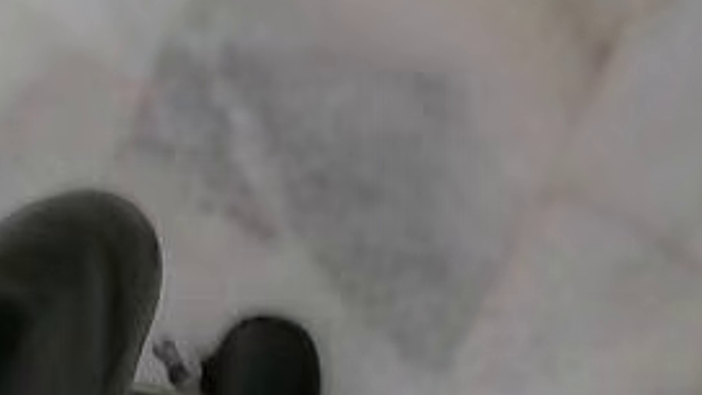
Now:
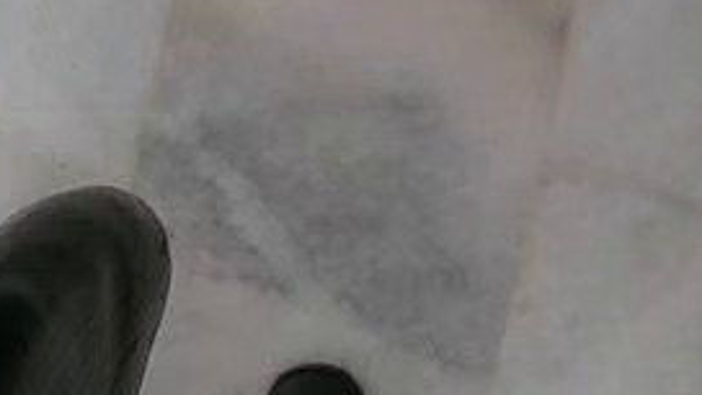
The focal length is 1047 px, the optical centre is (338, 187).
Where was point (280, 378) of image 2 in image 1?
[242, 321]
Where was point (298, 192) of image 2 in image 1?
[304, 143]
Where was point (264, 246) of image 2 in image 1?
[257, 188]
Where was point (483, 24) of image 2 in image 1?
[529, 27]
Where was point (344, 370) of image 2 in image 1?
[304, 329]
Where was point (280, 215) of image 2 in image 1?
[280, 161]
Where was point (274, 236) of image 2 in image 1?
[270, 180]
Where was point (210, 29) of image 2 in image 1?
out of view
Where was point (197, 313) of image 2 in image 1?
[175, 236]
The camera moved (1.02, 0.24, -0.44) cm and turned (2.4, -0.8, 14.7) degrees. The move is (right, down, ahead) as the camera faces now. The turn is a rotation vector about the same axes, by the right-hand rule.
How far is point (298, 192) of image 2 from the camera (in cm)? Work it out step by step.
Match in image 1: (304, 143)
Lens distortion: small
Without the rotation = (304, 143) rotated by (-2.4, 0.8, -14.7) degrees = (314, 195)
Parallax in x = 314 − 298 = 16 px
Pixels from centre = 314 − 338 = -24 px
Depth = (focal length × move right − pixels from centre × move ahead) / parallax = (1047 × 1.02 − (-24) × (-0.44)) / 16 = (1067.94 − 10.56) / 16 = 1057.38 / 16 = 66.1 cm
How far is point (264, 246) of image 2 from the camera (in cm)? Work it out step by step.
Match in image 1: (257, 188)
Lens distortion: small
Without the rotation = (257, 188) rotated by (-2.4, 0.8, -14.7) degrees = (280, 250)
Parallax in x = 280 − 264 = 16 px
Pixels from centre = 280 − 338 = -58 px
Depth = (focal length × move right − pixels from centre × move ahead) / parallax = (1047 × 1.02 − (-58) × (-0.44)) / 16 = (1067.94 − 25.52) / 16 = 1042.42 / 16 = 65.2 cm
